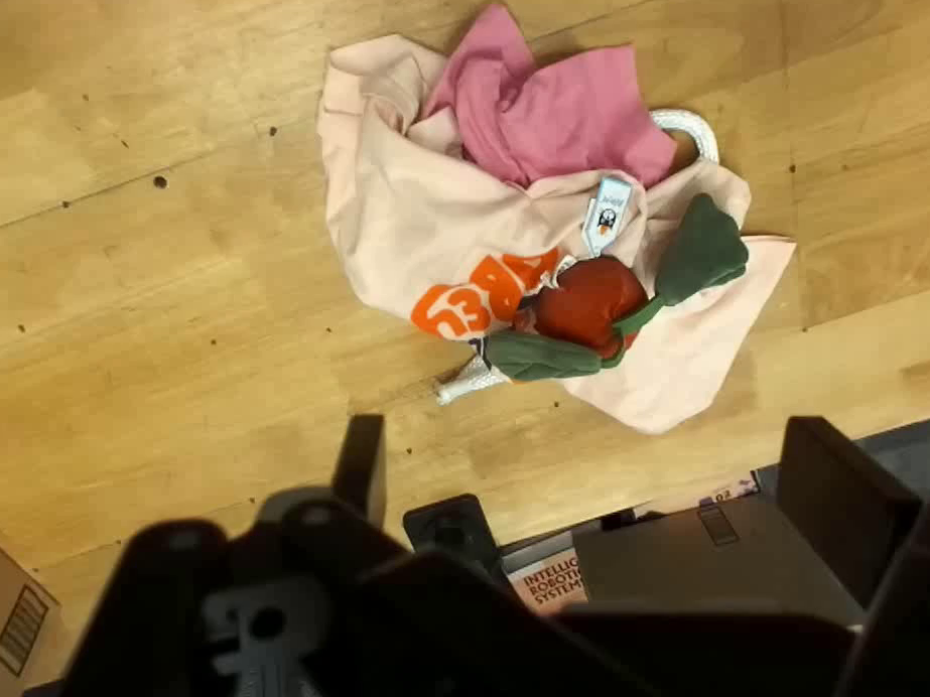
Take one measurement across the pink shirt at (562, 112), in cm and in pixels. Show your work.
Real size ≈ 17.7 cm
Endpoints: (441, 74), (675, 149)
Size in the image = √((675 − 441)² + (149 − 74)²) = 246 px
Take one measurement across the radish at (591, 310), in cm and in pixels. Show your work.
Real size ≈ 19.1 cm
Endpoints: (504, 374), (727, 213)
Size in the image = √((727 − 504)² + (374 − 213)²) = 275 px
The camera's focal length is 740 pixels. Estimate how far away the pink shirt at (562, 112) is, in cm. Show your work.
Depth = focal length × real size / size in the image = 740 × 17.7 / 246 = 53.2 cm
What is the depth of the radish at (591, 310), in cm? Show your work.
Depth = focal length × real size / size in the image = 740 × 19.1 / 275 = 51.4 cm
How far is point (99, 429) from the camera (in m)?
0.632
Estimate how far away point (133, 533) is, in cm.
69.5
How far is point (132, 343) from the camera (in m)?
0.593
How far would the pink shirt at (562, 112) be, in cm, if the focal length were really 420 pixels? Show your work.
Depth = focal length × real size / size in the image = 420 × 17.7 / 246 = 30.2 cm
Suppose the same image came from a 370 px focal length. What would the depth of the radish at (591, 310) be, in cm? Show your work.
Depth = focal length × real size / size in the image = 370 × 19.1 / 275 = 25.7 cm
